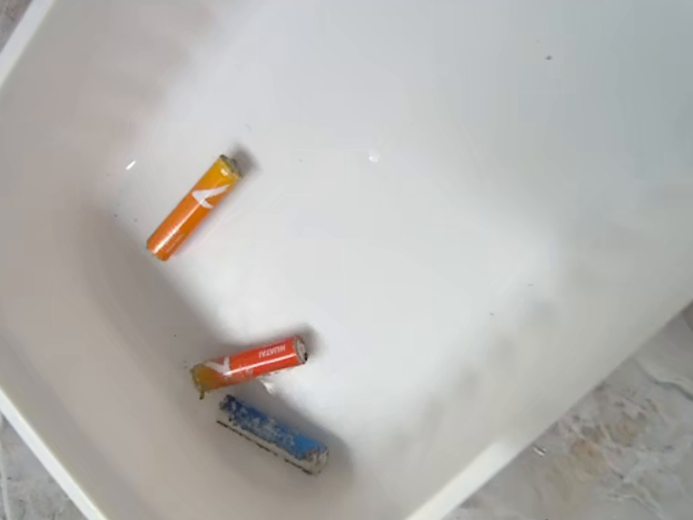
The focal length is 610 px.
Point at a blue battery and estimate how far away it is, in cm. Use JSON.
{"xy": [273, 435], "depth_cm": 22.2}
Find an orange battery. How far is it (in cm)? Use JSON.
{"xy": [219, 181], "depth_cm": 22.1}
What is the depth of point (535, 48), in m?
0.194
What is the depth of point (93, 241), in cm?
23.1
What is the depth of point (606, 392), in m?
0.196
